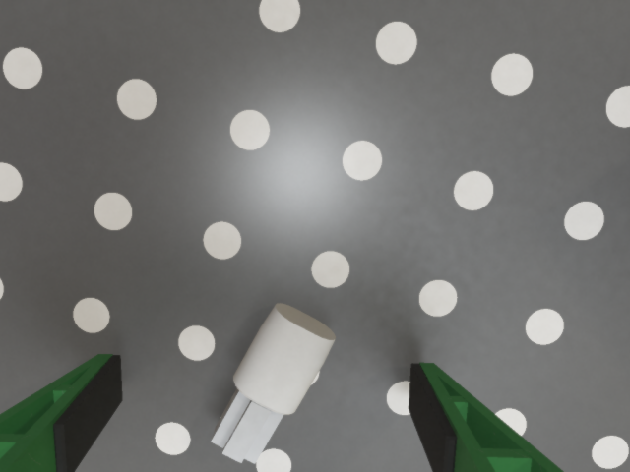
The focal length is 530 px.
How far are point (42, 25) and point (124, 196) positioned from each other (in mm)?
41

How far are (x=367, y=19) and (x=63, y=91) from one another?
69mm

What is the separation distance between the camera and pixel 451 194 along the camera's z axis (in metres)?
0.12

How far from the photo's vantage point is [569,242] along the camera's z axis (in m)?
0.12

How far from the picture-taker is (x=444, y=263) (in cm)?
12.5

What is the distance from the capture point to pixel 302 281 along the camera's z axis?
12.5cm

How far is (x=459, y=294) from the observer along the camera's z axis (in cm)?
12.7

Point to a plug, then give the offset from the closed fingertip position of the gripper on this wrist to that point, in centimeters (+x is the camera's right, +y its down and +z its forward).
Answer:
(272, 381), offset (0.2, -0.2, -0.7)

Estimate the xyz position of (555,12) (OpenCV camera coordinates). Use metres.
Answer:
(0.051, -0.048, 0.116)

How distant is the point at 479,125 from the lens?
120mm

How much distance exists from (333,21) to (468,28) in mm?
29

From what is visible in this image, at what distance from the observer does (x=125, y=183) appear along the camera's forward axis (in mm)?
120

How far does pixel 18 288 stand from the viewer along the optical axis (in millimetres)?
124

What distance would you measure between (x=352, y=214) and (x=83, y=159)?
63 millimetres

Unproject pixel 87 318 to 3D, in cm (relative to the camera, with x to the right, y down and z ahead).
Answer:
(-5.5, 2.0, 12.6)
